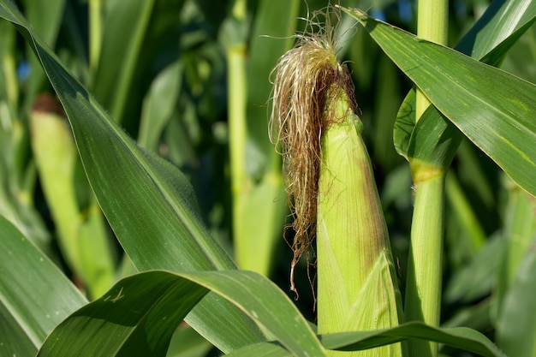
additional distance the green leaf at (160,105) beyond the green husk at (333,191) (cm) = 63.6
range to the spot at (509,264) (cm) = 124.9
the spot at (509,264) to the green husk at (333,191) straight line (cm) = 57.2
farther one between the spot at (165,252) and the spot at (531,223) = spot at (531,223)
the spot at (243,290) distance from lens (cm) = 66.2
